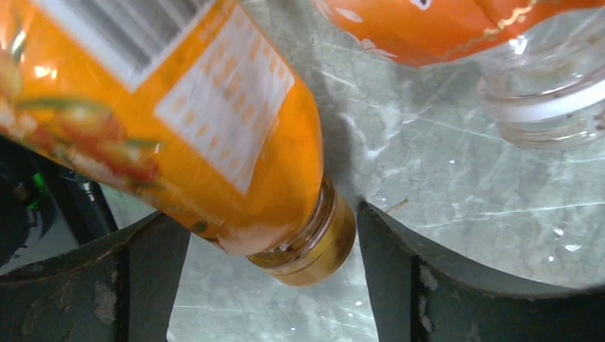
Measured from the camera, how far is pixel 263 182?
8.8cm

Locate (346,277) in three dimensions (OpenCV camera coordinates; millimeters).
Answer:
(22, 54, 178)

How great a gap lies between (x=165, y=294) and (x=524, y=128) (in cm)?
11.5

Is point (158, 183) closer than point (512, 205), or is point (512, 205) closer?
point (158, 183)

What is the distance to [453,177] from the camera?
14.2 centimetres

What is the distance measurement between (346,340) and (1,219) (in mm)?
182

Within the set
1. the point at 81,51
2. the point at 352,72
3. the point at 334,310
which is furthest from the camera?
the point at 334,310

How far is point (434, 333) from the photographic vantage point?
7.2 cm

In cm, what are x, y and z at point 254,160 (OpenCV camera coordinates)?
(-1.2, -0.2, 8.4)

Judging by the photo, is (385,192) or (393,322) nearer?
(393,322)

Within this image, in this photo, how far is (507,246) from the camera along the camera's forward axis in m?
0.16

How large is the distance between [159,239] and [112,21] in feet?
0.24

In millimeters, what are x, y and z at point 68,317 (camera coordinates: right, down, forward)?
(-45, 28, 64)

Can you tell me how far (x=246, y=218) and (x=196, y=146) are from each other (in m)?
0.03

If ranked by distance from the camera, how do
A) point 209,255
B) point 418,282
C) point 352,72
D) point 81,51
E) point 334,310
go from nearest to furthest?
point 81,51
point 418,282
point 352,72
point 209,255
point 334,310

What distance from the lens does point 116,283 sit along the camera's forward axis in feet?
0.27

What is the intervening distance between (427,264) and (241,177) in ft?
0.16

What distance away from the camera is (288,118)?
0.294 feet

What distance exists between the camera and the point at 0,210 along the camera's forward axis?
121 mm

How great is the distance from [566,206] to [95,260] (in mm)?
173

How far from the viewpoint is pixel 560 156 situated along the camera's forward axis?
13.5 centimetres

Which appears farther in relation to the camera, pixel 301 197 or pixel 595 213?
pixel 595 213

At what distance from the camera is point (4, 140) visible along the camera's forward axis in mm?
125
